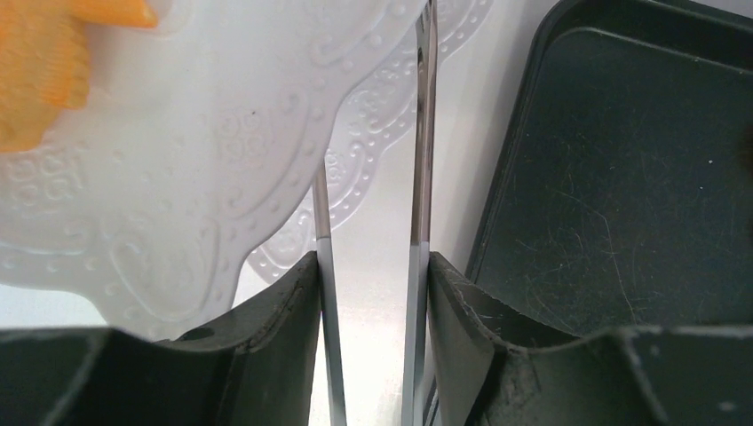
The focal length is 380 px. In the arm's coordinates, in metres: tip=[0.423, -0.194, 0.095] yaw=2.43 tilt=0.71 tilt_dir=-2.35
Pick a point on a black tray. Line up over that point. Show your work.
Black tray: at (615, 235)
Going straight down, the gripper lands at: (367, 219)
Error right in the picture ≈ 0.157 m
Error up in the picture ≈ -0.012 m
Picture right, in the arm's axes = (cos(yaw), sin(yaw)) = (cos(2.43), sin(2.43)) = (-0.757, 0.653)
Picture up, in the arm's axes = (-sin(yaw), cos(yaw)) = (-0.653, -0.757)
Move = error right * picture right + error up * picture up = 0.157 * (-0.757, 0.653) + (-0.012) * (-0.653, -0.757) = (-0.111, 0.112) m
Target = tip + move = (0.423, -0.194) + (-0.111, 0.112) = (0.312, -0.082) m
Distance to move = sqrt((-0.111)^2 + 0.112^2) = 0.158 m
Lined up before the move (within 0.02 m)? 0.158 >= 0.02, so no
